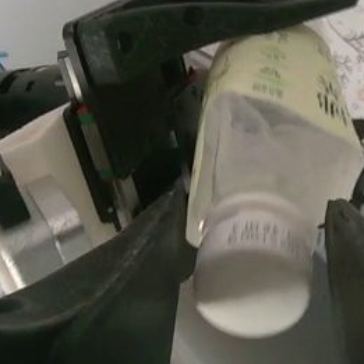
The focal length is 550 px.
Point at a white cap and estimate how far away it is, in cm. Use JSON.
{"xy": [255, 282], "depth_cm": 13.3}
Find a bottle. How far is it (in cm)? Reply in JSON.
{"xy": [275, 145], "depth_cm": 16.3}
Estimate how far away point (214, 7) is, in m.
0.212
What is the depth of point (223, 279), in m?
0.133
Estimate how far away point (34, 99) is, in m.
0.237
